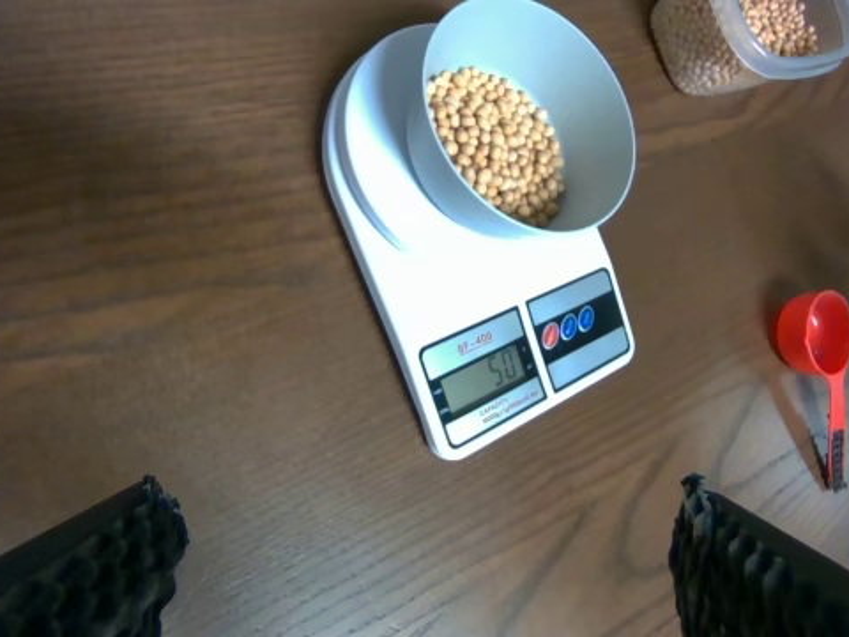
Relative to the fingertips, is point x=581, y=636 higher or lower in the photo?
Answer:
Lower.
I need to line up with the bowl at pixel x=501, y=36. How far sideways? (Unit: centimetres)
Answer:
Right by 3.6 centimetres.
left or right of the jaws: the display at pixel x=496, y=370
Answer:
Right.
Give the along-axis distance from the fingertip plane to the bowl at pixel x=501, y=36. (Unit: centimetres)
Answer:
25.9 centimetres.
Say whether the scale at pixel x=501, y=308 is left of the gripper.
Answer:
No.
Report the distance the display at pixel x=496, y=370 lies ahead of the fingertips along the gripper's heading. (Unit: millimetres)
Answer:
198 millimetres.
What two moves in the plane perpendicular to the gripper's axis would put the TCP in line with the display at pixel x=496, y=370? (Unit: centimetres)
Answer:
Right by 3.5 centimetres / down by 9.1 centimetres.
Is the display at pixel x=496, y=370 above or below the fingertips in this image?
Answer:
Above.
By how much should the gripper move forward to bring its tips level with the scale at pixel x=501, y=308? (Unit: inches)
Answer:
8.5 inches.
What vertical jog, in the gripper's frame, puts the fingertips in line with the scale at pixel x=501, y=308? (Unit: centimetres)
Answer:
Down by 6.3 centimetres.
